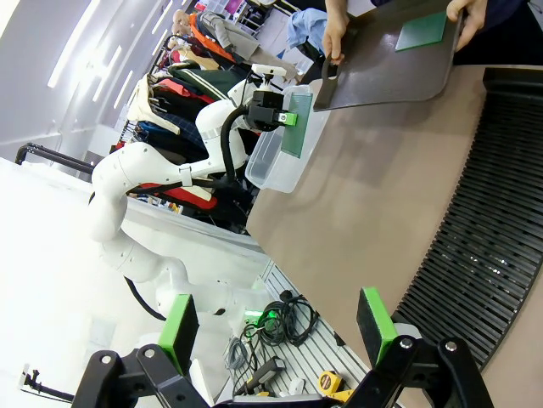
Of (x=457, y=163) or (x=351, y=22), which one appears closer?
(x=457, y=163)

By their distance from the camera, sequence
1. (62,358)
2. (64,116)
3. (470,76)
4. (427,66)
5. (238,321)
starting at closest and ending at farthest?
(427,66), (470,76), (238,321), (62,358), (64,116)

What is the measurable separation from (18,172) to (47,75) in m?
1.419

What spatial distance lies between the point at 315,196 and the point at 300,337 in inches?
16.00

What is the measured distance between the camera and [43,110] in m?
2.516

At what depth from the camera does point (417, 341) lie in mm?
94

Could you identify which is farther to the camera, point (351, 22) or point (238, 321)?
point (238, 321)

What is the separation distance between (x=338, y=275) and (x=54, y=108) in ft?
12.140

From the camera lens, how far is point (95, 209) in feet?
2.362

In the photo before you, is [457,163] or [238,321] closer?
[457,163]

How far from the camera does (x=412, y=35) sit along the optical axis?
1.492ft

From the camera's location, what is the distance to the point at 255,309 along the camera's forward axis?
102.0 cm

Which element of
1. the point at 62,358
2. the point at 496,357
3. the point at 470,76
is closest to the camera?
the point at 496,357

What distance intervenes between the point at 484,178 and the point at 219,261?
1902 millimetres

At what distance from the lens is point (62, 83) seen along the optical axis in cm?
271.6

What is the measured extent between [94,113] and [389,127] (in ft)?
18.604

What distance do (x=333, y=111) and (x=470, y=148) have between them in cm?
49.3

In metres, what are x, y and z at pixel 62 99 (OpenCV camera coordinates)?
(-2.546, -1.351, 2.927)

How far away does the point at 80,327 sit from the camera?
1834mm

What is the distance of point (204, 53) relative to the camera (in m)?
3.284

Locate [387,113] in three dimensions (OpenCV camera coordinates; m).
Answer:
(0.265, -0.222, 0.645)

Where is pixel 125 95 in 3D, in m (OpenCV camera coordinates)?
(-3.145, -2.469, 5.767)

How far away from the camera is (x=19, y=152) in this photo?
5.343 ft
